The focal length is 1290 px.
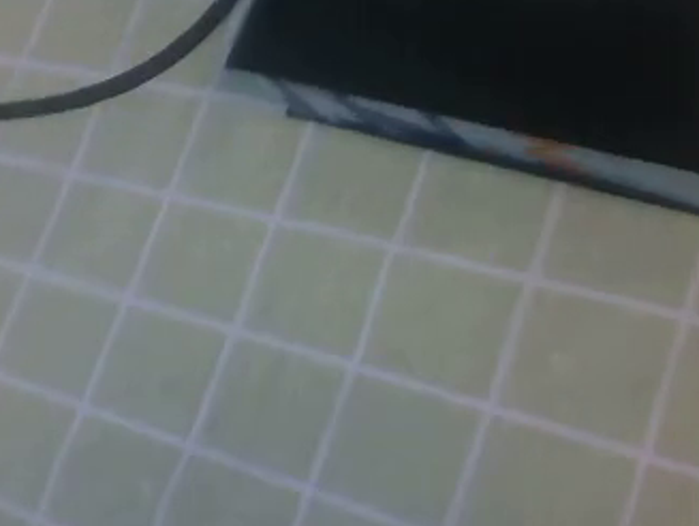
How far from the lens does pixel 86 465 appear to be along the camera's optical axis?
43.7cm

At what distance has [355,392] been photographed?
39.1 cm

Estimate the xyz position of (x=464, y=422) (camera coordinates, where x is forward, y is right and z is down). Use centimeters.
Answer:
(37.0, 3.3, 4.6)

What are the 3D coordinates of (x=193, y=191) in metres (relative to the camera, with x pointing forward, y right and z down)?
(0.454, -0.054, -0.025)

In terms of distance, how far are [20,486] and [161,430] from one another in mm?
60

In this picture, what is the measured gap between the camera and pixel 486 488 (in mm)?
359

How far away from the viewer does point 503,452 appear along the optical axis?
360mm

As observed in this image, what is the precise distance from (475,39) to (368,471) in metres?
0.129

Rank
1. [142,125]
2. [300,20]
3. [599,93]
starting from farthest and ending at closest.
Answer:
[142,125] → [300,20] → [599,93]

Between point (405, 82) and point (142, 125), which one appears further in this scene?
point (142, 125)

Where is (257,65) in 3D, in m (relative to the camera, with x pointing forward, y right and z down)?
(0.405, -0.028, -0.061)

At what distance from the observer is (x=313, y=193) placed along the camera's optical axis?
42.5 cm

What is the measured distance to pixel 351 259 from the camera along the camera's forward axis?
0.409m

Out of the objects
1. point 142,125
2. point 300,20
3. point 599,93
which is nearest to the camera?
point 599,93

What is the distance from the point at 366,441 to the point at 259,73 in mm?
118

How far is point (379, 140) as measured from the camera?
0.419 meters

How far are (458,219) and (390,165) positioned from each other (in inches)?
1.33

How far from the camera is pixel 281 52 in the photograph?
402 mm

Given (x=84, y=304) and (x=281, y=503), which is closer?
(x=281, y=503)

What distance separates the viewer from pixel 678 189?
0.338 meters

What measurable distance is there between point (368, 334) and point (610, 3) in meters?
0.123

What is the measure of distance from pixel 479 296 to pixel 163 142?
5.78 inches
